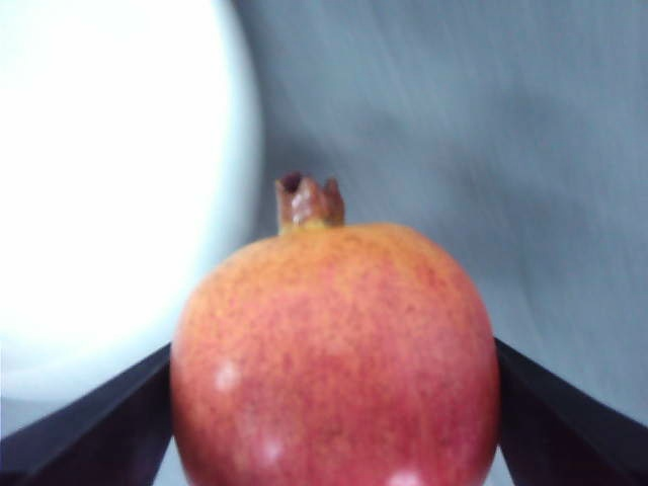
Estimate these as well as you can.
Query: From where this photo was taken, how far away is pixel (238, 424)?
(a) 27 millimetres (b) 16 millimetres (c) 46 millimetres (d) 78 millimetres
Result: d
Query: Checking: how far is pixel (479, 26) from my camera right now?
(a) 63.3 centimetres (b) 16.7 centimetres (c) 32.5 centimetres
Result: b
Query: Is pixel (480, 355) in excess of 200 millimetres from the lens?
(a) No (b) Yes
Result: a
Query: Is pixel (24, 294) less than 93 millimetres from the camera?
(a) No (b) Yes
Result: a
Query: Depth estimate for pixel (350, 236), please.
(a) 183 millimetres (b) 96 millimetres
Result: b
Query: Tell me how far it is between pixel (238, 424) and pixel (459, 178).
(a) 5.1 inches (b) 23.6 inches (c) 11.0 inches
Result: a
